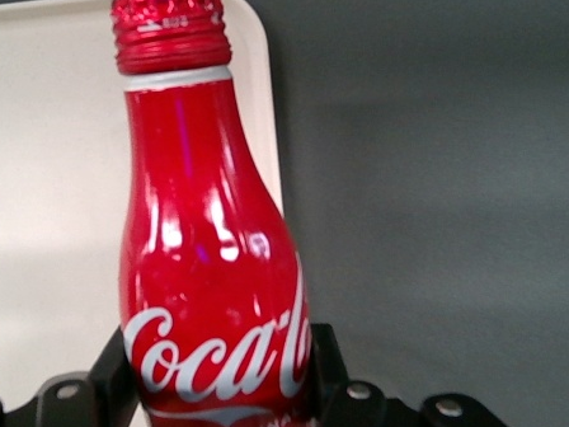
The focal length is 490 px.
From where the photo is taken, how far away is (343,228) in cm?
24.9

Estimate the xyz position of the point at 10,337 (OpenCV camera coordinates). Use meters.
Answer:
(-0.142, 0.064, 0.248)

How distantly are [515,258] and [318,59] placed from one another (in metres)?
0.14

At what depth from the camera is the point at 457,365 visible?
0.26 meters

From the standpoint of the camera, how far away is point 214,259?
110 mm

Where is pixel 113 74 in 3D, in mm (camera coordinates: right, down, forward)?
(-88, -71, 241)

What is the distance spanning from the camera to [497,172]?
0.25m

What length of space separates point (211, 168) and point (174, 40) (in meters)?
0.03

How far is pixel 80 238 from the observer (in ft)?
0.81

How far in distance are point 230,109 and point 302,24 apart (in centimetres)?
14.9

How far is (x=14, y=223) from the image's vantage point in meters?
0.24

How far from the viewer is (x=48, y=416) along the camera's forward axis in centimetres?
9.8

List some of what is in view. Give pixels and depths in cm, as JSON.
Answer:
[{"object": "bottle", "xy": [207, 242], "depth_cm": 11.0}]

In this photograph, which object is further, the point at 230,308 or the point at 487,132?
the point at 487,132

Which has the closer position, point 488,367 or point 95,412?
point 95,412

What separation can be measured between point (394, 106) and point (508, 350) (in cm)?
13.4

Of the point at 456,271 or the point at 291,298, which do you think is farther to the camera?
the point at 456,271

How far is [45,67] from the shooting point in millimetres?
240
